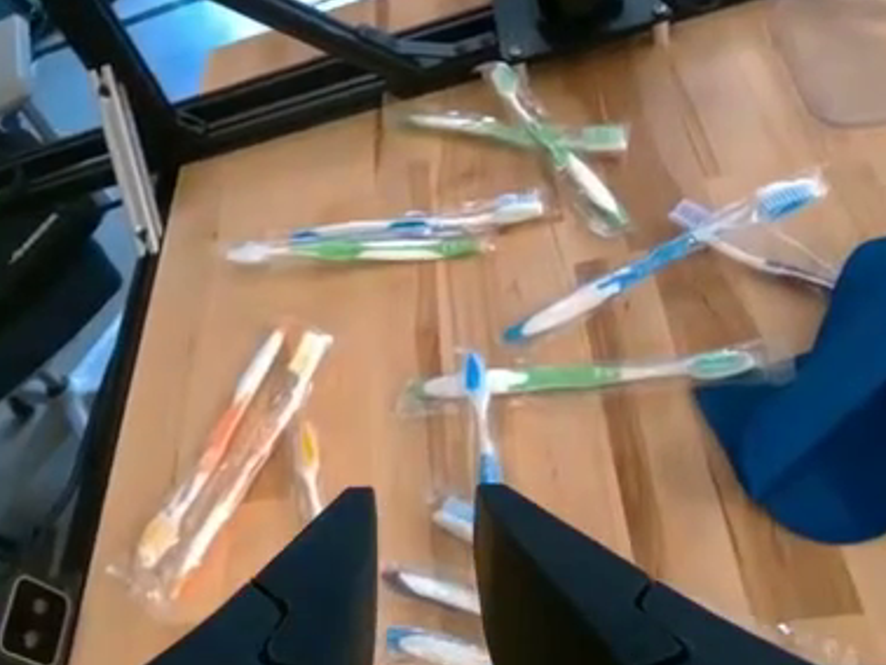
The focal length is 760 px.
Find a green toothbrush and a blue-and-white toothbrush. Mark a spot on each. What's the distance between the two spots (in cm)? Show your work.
Green toothbrush: pixel (711, 366), depth ≈ 39.7 cm
Blue-and-white toothbrush: pixel (788, 195), depth ≈ 44.4 cm
Gap across the image ≈ 12.2 cm
Depth gap = 44.4 - 39.7 = 4.7 cm
Distance = √(gap across the image² + depth gap²) = √(12.2² + 4.7²) = 13.1 cm
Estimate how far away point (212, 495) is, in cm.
45.4
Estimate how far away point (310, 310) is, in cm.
52.2
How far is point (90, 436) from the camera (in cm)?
52.5
